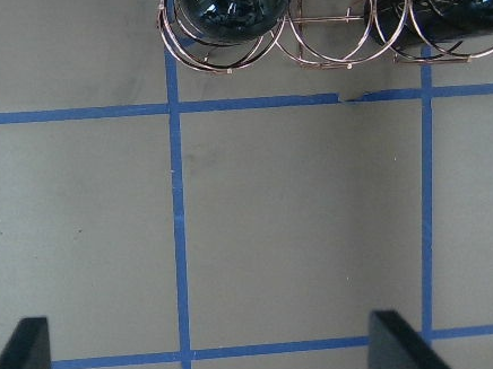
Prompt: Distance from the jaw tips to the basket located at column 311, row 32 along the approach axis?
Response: 33.0 centimetres forward.

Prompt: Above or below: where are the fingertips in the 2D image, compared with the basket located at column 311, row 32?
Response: In the 2D image, the fingertips are below the basket located at column 311, row 32.

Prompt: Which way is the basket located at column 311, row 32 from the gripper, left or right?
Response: Looks like right.

